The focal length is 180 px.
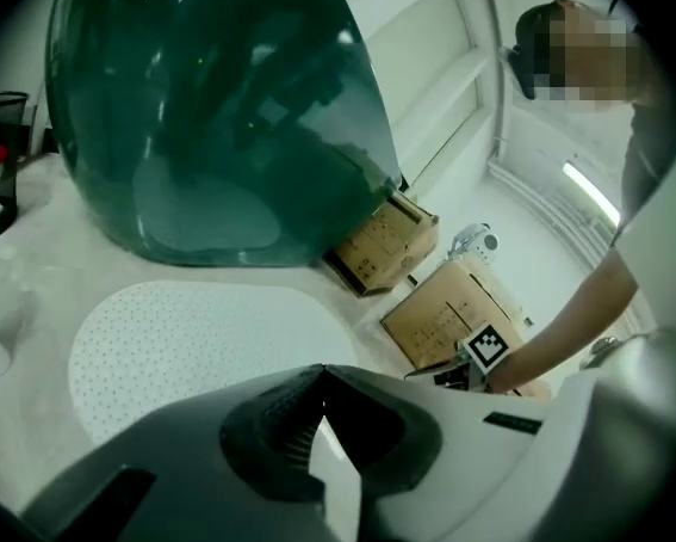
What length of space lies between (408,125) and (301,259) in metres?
1.52

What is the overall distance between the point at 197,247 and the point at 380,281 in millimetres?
814

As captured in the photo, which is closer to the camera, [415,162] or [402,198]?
[402,198]

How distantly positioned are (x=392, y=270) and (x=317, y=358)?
59.4 cm

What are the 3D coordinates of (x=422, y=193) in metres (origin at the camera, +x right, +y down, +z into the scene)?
(1.070, -0.957, 2.065)

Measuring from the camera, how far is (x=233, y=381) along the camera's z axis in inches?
9.92

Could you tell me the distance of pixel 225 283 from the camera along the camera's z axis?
0.40 metres

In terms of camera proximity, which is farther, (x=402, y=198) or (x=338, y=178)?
(x=402, y=198)

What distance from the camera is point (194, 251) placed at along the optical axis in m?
0.33

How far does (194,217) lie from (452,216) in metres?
3.86

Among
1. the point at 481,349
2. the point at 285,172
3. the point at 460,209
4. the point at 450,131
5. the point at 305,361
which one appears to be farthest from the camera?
the point at 460,209

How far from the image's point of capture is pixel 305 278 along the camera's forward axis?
2.375 feet

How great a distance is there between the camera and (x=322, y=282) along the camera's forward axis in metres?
0.80

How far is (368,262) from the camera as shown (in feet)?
3.01

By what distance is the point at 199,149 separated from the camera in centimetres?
17.8

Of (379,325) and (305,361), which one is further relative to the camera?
(379,325)

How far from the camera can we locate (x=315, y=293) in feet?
2.25

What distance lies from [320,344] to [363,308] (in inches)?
17.00

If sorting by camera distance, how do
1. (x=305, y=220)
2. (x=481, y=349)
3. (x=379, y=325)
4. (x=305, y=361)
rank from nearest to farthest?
1. (x=481, y=349)
2. (x=305, y=361)
3. (x=305, y=220)
4. (x=379, y=325)

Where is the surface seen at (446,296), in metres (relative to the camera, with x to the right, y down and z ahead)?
(0.475, 0.111, 0.727)

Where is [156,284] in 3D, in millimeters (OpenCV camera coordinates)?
(-360, 27, 257)

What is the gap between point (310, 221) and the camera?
0.51 meters

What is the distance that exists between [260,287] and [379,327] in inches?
23.60
